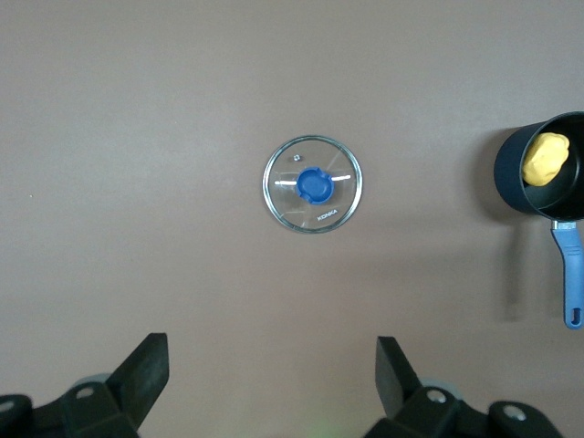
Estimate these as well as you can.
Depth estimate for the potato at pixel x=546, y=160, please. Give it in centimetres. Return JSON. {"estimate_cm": 56.9}
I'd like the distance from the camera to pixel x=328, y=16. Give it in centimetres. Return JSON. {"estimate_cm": 59.3}
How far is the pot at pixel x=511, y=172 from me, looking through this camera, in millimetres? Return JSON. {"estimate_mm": 574}
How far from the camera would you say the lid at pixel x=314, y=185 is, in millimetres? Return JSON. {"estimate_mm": 567}
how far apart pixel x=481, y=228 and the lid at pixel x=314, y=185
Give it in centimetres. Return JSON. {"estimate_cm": 32.5}
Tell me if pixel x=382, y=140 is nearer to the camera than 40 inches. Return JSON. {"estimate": true}
